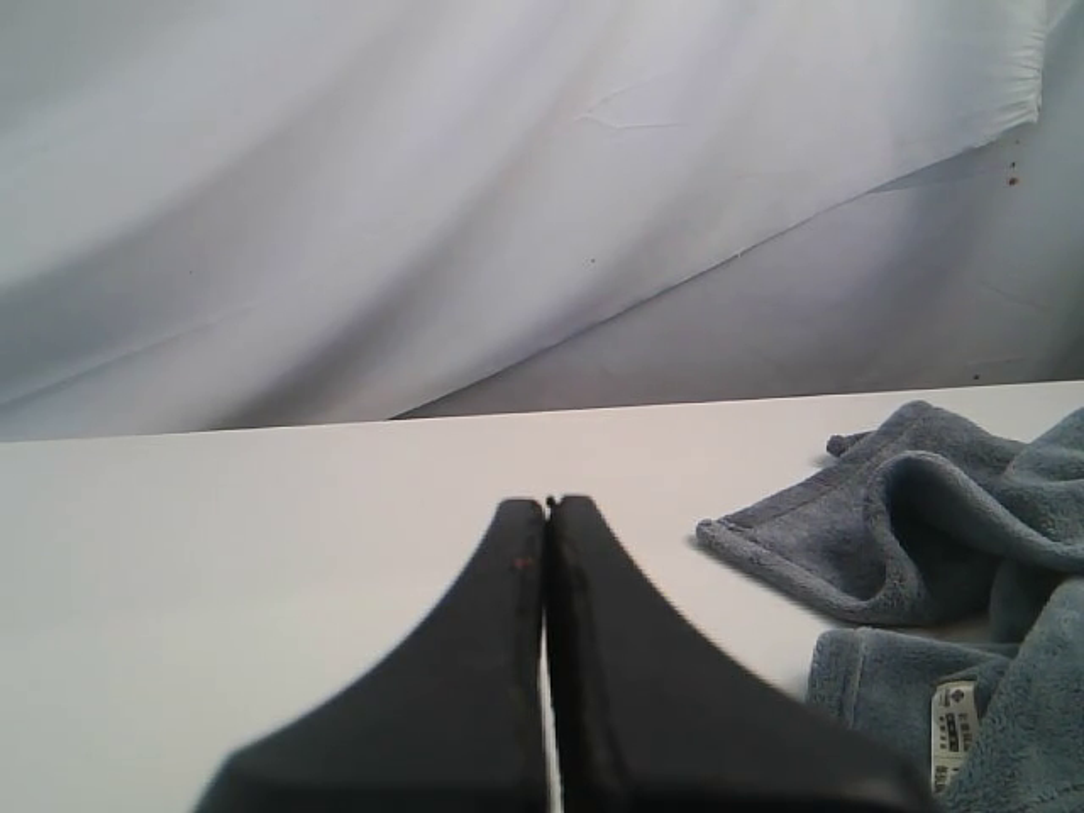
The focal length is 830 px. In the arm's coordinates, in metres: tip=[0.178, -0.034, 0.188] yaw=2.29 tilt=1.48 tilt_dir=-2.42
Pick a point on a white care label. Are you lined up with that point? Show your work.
White care label: at (954, 715)
Spot straight below the gripper: below the image
Gap right in the image ≈ 0.123 m
Gap up in the image ≈ 0.089 m
Image right, in the arm's axes = (cos(yaw), sin(yaw)) = (cos(2.29), sin(2.29)) = (-0.659, 0.752)
Image up, in the arm's axes = (-sin(yaw), cos(yaw)) = (-0.752, -0.659)
Move = gap right * image right + gap up * image up = 0.123 * (-0.659, 0.752) + 0.089 * (-0.752, -0.659) = (-0.148, 0.034) m
New position = tip + move = (0.178, -0.034) + (-0.148, 0.034) = (0.030, 0.000) m
Distance to move = sqrt((-0.148)^2 + 0.034^2) = 0.152 m
Lined up (within 0.02 m)? 0.152 >= 0.02, so no
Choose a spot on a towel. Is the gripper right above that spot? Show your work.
Towel: at (939, 520)
Spot straight below the gripper: below the image
Gap right in the image ≈ 0.159 m
Gap up in the image ≈ 0.185 m
Image right, in the arm's axes = (cos(yaw), sin(yaw)) = (cos(2.29), sin(2.29)) = (-0.659, 0.752)
Image up, in the arm's axes = (-sin(yaw), cos(yaw)) = (-0.752, -0.659)
Move = gap right * image right + gap up * image up = 0.159 * (-0.659, 0.752) + 0.185 * (-0.752, -0.659) = (-0.244, -0.002) m
New position = tip + move = (0.178, -0.034) + (-0.244, -0.002) = (-0.066, -0.036) m
Distance to move = sqrt((-0.244)^2 + (-0.002)^2) = 0.244 m
Lined up (within 0.02 m)? 0.244 >= 0.02, so no
